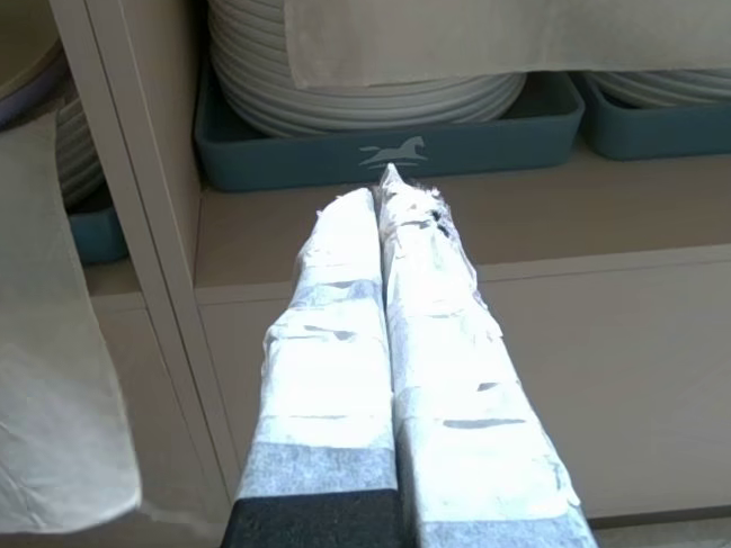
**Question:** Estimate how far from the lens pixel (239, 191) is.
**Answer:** Pixel (239, 191) sits about 47.4 cm away.

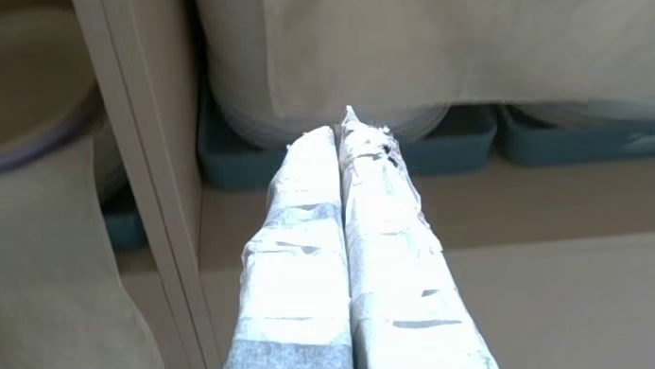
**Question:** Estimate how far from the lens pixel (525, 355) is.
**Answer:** Pixel (525, 355) sits about 59.8 cm away.

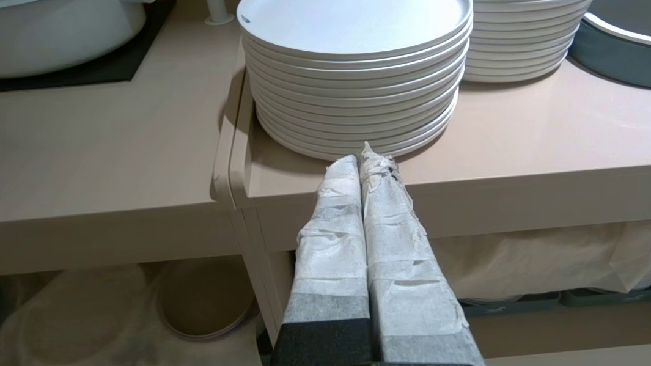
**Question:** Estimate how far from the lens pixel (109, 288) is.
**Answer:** Pixel (109, 288) sits about 80.0 cm away.

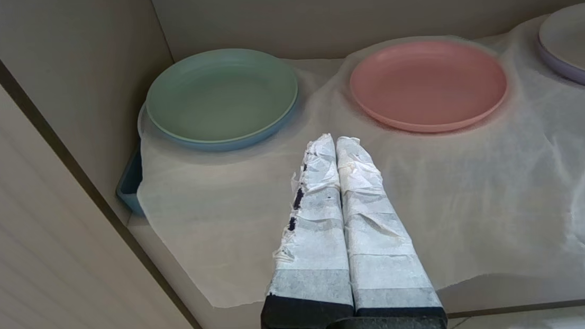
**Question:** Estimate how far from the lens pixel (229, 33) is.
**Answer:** Pixel (229, 33) sits about 61.8 cm away.

